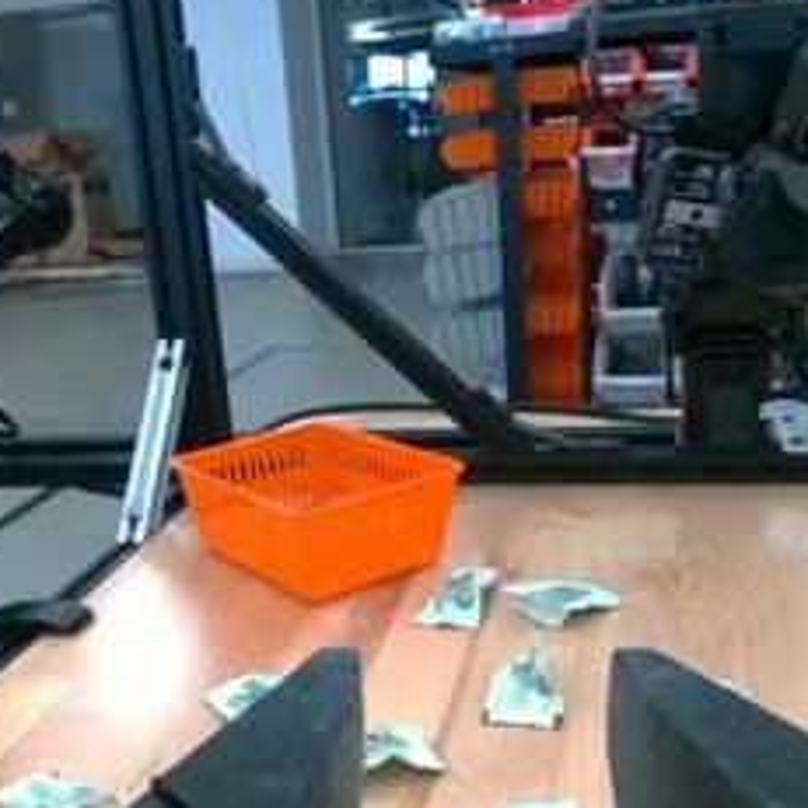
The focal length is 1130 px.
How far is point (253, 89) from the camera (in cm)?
494.7
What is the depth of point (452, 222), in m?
2.656
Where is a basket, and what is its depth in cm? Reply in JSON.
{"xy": [285, 526], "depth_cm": 58.9}
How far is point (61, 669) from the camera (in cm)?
55.3
